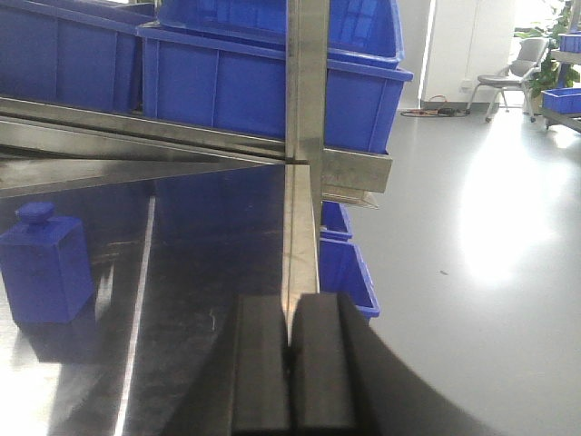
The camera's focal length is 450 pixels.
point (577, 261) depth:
1.96 meters.
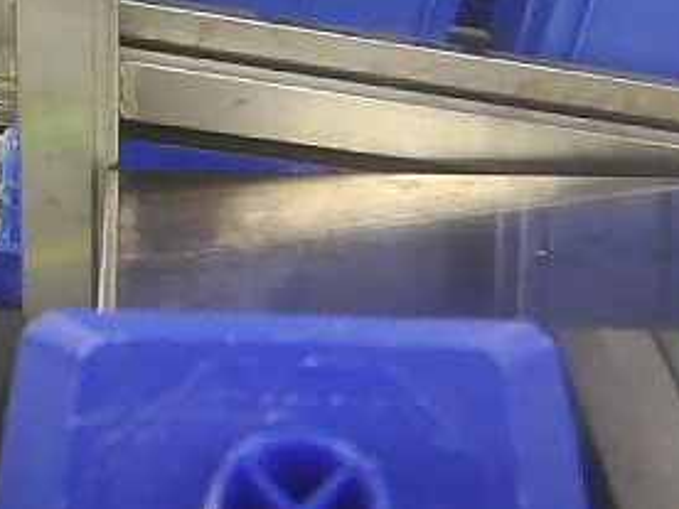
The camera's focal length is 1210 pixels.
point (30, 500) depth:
0.08 meters.
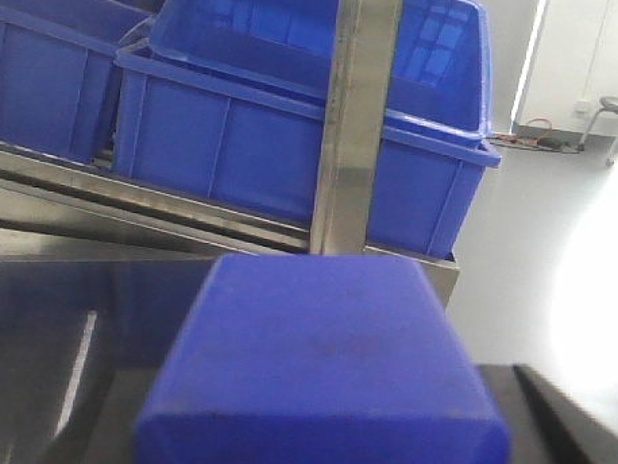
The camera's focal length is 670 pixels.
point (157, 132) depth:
0.82 meters.
